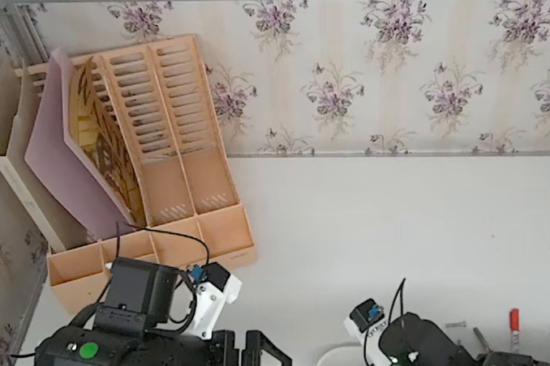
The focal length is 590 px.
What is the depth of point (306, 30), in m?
1.07
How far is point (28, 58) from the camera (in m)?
1.03
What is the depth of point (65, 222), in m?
0.92
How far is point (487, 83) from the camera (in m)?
1.16
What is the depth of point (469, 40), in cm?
109.2
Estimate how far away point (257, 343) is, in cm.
64.3
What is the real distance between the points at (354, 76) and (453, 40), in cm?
19.6
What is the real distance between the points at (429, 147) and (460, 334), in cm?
44.5
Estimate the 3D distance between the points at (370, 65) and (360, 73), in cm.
2.6
